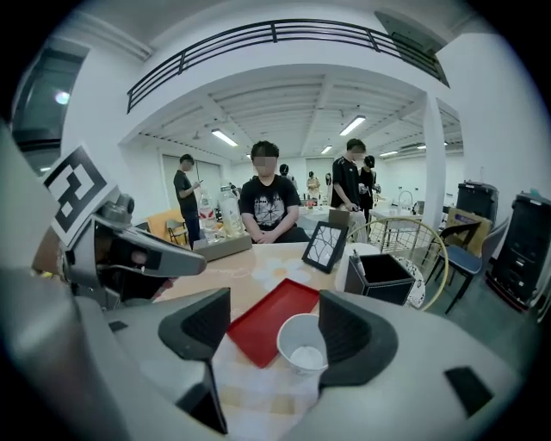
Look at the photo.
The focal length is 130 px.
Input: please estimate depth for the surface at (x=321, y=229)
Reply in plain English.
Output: From the viewpoint of this photo, the surface at (x=321, y=229) is 428 mm away.
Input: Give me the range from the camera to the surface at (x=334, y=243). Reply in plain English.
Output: From the viewpoint of this photo, the surface at (x=334, y=243) is 372 mm away.
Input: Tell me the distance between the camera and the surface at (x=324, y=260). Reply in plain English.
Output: The scene depth at the surface at (x=324, y=260) is 371 mm.
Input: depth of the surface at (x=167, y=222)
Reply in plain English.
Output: Seen from the camera, the surface at (x=167, y=222) lies at a depth of 2474 mm.
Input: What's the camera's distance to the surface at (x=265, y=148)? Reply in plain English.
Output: The surface at (x=265, y=148) appears at a camera distance of 854 mm.
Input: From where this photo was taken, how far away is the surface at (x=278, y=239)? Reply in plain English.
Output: The distance between the camera and the surface at (x=278, y=239) comes out to 916 mm.
